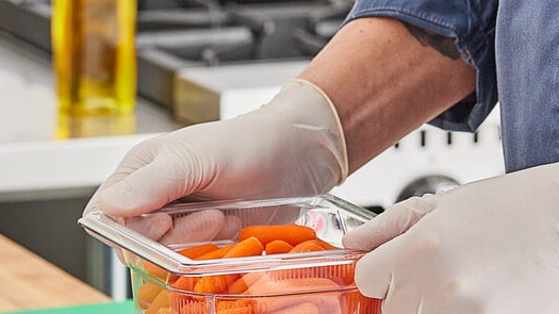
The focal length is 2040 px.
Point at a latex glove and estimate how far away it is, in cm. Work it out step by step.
Location: (230, 165)
Endpoints: (85, 212), (341, 127)
Size in the image = sqrt((341 - 85)**2 + (212 - 127)**2) = 270 px
Actual size ~ 17.7 cm
Depth = focal length * actual size / size in the image = 2040 * 17.7 / 270 = 133.7 cm
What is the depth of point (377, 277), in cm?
110.0
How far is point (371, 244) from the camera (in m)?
1.13
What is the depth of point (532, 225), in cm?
112.2
